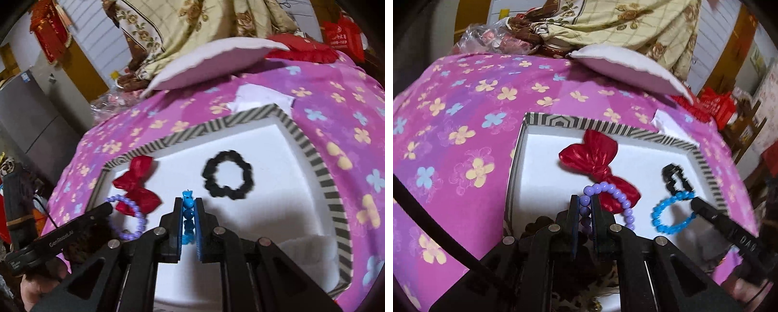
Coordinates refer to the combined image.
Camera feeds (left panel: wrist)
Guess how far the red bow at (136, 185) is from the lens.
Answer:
around 8.5 inches
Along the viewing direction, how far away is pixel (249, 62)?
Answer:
around 12.2 inches
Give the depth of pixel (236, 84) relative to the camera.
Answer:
around 12.5 inches
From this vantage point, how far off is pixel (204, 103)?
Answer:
around 12.9 inches
